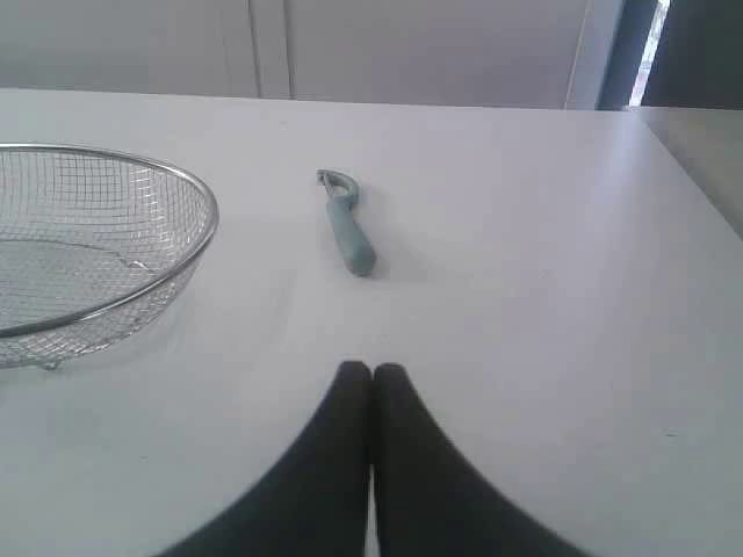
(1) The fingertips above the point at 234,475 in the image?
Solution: yes
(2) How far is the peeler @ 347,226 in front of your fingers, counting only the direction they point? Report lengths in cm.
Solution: 32.9
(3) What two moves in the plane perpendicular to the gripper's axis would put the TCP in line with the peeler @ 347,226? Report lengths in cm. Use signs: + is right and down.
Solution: [-1.6, 6.4]
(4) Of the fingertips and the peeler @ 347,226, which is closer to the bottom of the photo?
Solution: the fingertips
